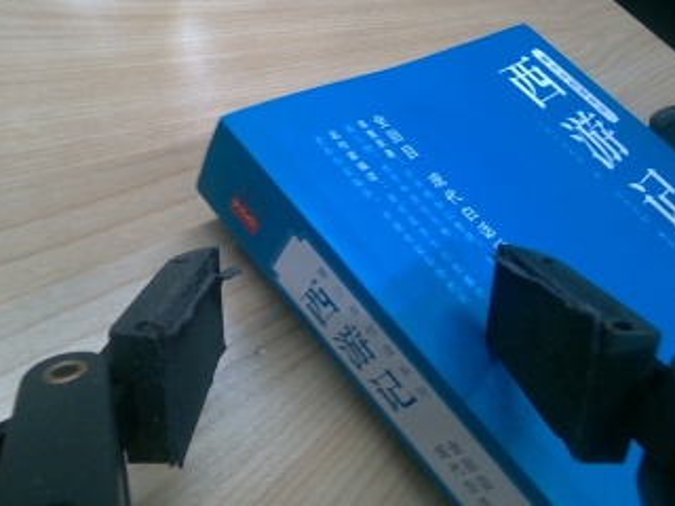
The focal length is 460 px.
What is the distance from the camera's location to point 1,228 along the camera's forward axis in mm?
122

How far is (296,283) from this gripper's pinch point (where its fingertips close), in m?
0.01

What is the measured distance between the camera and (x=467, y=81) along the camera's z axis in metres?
0.17

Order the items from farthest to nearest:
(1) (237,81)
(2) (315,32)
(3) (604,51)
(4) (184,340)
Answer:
1. (3) (604,51)
2. (2) (315,32)
3. (1) (237,81)
4. (4) (184,340)

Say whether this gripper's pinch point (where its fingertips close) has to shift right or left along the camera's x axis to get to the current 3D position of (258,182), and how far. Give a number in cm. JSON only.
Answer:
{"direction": "left", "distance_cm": 2.2}

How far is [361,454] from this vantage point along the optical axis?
12.8 centimetres

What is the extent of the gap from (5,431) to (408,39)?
10.31 inches

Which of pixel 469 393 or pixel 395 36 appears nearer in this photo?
pixel 469 393

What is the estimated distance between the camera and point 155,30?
0.19 m

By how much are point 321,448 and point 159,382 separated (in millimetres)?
73

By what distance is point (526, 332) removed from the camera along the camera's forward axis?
8.1cm

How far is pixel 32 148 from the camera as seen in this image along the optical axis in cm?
13.8

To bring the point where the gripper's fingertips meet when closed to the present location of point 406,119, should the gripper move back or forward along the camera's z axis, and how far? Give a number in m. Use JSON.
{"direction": "forward", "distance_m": 0.029}

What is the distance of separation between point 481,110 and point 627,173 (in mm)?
62

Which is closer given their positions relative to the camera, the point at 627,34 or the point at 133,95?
the point at 133,95

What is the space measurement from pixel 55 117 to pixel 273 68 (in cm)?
9.3

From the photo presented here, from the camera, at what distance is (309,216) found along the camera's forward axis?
109 mm

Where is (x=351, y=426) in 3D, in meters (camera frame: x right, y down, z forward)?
(0.004, 0.050, 0.131)

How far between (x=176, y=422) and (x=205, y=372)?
0.01 metres

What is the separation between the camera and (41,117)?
0.475ft

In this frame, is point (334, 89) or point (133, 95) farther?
point (133, 95)

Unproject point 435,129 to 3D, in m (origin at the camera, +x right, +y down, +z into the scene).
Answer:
(0.031, -0.039, 0.146)

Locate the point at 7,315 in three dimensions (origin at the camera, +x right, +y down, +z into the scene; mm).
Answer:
(-85, 16, 112)

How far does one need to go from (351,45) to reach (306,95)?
122 mm

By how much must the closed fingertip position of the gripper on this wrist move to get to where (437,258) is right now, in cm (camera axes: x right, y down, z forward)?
(2.3, -0.6, 0.4)

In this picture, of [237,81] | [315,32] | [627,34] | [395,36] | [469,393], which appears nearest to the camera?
[469,393]

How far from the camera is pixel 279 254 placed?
0.12 m
